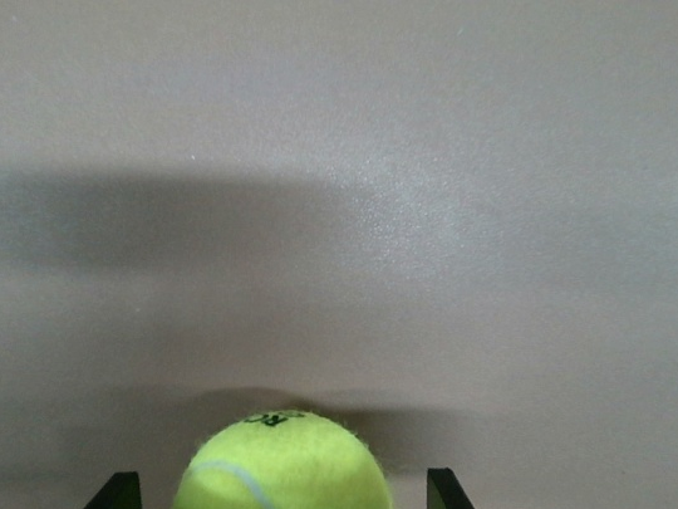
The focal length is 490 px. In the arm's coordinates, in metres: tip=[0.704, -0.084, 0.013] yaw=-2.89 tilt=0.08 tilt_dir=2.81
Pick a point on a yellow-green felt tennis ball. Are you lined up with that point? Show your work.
Yellow-green felt tennis ball: at (281, 504)
Going straight down, the gripper lands at: (284, 480)
Error right in the image ≈ 0.000 m
Error up in the image ≈ 0.015 m (measured in the arm's xy plane; from this camera angle, the point appears below the landing spot)
Image right, in the arm's axes = (cos(yaw), sin(yaw)) = (cos(-2.89), sin(-2.89)) = (-0.969, -0.249)
Image up, in the arm's axes = (-sin(yaw), cos(yaw)) = (0.249, -0.969)
Move = error right * image right + error up * image up = 0.000 * (-0.969, -0.249) + 0.015 * (0.249, -0.969) = (0.004, -0.015) m
New position = tip + move = (0.704, -0.084) + (0.004, -0.015) = (0.708, -0.099) m
Length of the move = sqrt(0.004^2 + (-0.015)^2) = 0.016 m
Lined up (within 0.02 m)? 0.016 < 0.02, so yes
